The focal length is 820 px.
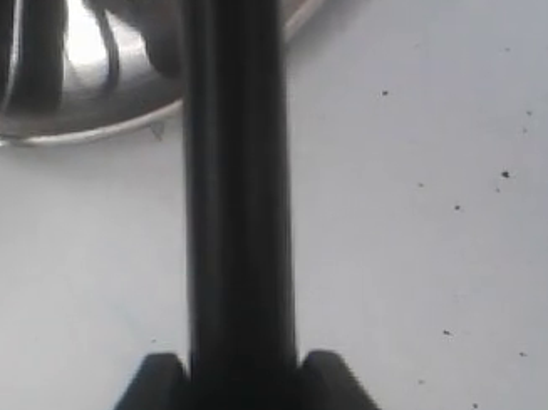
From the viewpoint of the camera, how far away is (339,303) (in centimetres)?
26.5

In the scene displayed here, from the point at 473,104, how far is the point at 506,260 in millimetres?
48

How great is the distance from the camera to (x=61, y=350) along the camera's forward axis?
285mm

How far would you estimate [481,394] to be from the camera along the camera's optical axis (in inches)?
10.13

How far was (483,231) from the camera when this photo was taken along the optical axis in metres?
0.26

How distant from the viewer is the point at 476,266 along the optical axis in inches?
10.07

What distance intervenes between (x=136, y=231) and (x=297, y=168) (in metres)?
0.06

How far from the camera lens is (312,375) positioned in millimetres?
104

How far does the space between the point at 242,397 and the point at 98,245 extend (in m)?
0.19

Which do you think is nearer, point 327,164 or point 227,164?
point 227,164

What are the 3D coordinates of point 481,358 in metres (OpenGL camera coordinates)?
(0.063, -0.047, -0.257)

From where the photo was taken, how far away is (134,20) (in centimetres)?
26.8

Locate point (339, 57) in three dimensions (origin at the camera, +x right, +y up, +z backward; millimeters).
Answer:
(20, 46, -261)

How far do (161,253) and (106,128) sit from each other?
0.05 m

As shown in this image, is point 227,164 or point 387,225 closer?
point 227,164

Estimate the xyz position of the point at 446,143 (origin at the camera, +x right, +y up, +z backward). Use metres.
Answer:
(0.052, 0.019, -0.256)

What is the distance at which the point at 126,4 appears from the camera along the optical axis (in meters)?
0.27

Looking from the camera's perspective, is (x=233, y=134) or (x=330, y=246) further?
(x=330, y=246)

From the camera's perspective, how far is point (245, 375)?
103mm

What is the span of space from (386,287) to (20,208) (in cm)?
12.9

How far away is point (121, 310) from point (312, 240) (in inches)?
2.78
